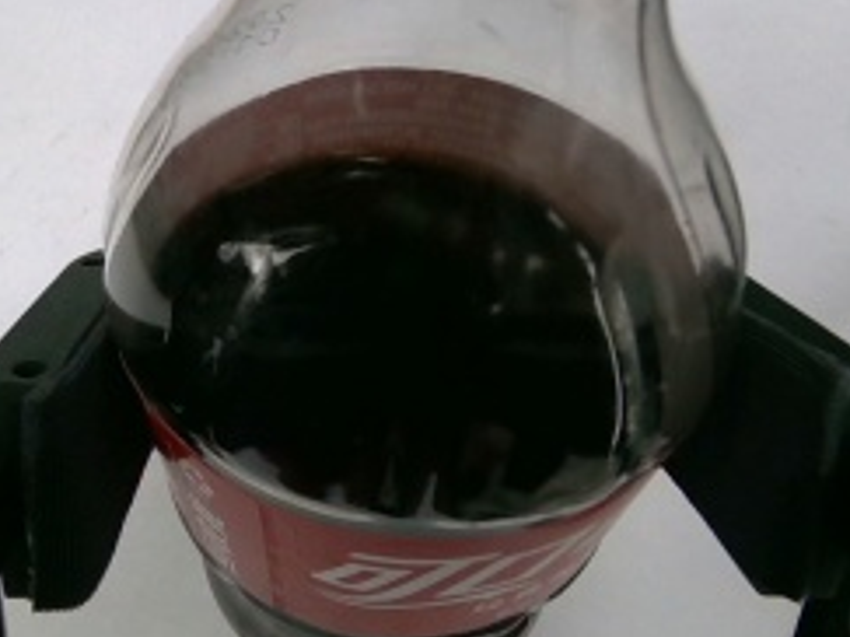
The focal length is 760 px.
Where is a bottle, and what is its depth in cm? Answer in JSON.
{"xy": [425, 222], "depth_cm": 6.4}
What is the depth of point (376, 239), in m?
0.065
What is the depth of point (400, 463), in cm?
6.9
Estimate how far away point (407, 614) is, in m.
0.086
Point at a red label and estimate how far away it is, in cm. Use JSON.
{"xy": [372, 582], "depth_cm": 8.0}
